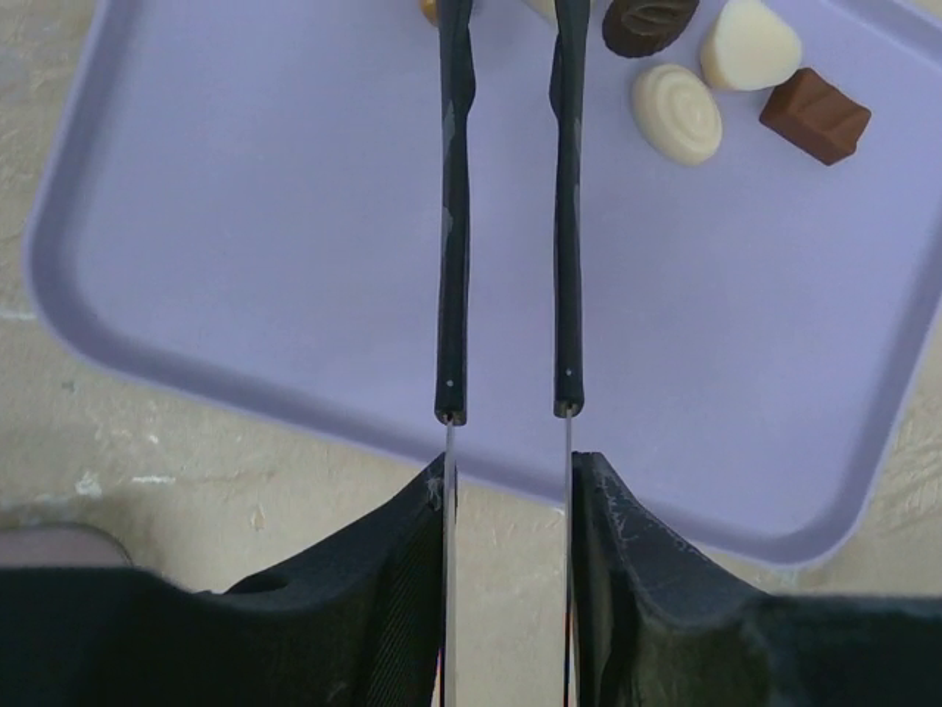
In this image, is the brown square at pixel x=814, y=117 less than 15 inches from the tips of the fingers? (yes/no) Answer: yes
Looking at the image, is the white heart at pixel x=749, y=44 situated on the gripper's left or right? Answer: right
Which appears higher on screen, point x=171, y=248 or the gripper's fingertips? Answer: point x=171, y=248
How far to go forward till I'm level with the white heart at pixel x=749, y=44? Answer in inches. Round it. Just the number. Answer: 6
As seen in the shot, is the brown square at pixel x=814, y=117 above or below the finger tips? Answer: above
